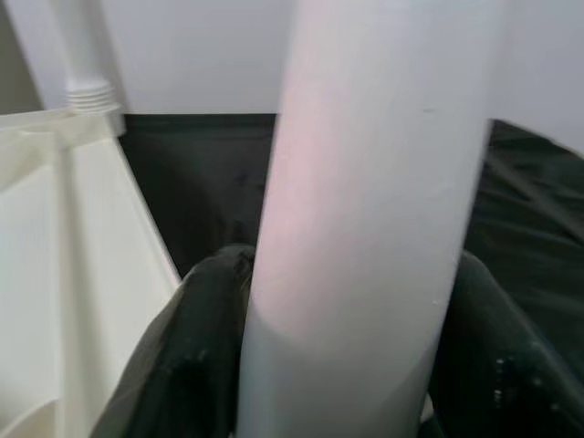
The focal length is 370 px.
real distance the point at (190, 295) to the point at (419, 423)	46 millimeters
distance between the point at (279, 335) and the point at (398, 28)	50 millimeters
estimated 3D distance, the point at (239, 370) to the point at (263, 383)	6 millimeters
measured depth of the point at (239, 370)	64 millimeters
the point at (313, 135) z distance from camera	58 millimeters
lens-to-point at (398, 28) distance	54 millimeters
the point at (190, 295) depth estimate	64 millimeters
